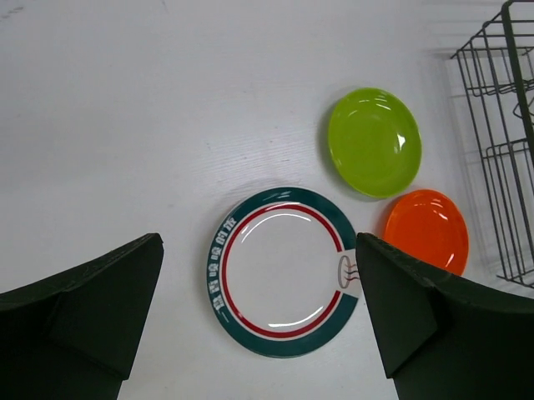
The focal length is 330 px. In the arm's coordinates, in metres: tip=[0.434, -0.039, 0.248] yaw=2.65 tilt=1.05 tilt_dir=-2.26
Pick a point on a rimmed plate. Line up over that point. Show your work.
Rimmed plate: pixel (282, 279)
Where the gripper would land: (198, 245)
Error right in the image: about 0.100 m
Error up in the image: about -0.041 m
Image right, in the arm's axes = (cos(yaw), sin(yaw)) = (cos(2.65), sin(2.65)) = (-0.882, 0.472)
Image up, in the arm's axes = (-sin(yaw), cos(yaw)) = (-0.472, -0.882)
Move = error right * image right + error up * image up = 0.100 * (-0.882, 0.472) + (-0.041) * (-0.472, -0.882) = (-0.069, 0.083) m
Goal = tip + move = (0.434, -0.039) + (-0.069, 0.083) = (0.365, 0.044) m
Distance to move = sqrt((-0.069)^2 + 0.083^2) = 0.108 m
Lined up before the move (within 0.02 m)? 0.108 >= 0.02, so no
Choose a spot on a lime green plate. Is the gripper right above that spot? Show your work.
Lime green plate: pixel (375, 146)
Where the gripper would land: (198, 245)
Error right in the image: about 0.236 m
Error up in the image: about 0.135 m
Image right, in the arm's axes = (cos(yaw), sin(yaw)) = (cos(2.65), sin(2.65)) = (-0.882, 0.472)
Image up, in the arm's axes = (-sin(yaw), cos(yaw)) = (-0.472, -0.882)
Move = error right * image right + error up * image up = 0.236 * (-0.882, 0.472) + 0.135 * (-0.472, -0.882) = (-0.272, -0.008) m
Goal = tip + move = (0.434, -0.039) + (-0.272, -0.008) = (0.162, -0.047) m
Distance to move = sqrt((-0.272)^2 + (-0.008)^2) = 0.272 m
Lined up (within 0.02 m)? 0.272 >= 0.02, so no
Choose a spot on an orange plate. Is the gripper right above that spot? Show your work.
Orange plate: pixel (425, 225)
Where the gripper would land: (198, 245)
Error right in the image: about 0.318 m
Error up in the image: about 0.027 m
Image right, in the arm's axes = (cos(yaw), sin(yaw)) = (cos(2.65), sin(2.65)) = (-0.882, 0.472)
Image up, in the arm's axes = (-sin(yaw), cos(yaw)) = (-0.472, -0.882)
Move = error right * image right + error up * image up = 0.318 * (-0.882, 0.472) + 0.027 * (-0.472, -0.882) = (-0.293, 0.126) m
Goal = tip + move = (0.434, -0.039) + (-0.293, 0.126) = (0.141, 0.087) m
Distance to move = sqrt((-0.293)^2 + 0.126^2) = 0.319 m
Lined up (within 0.02 m)? 0.319 >= 0.02, so no
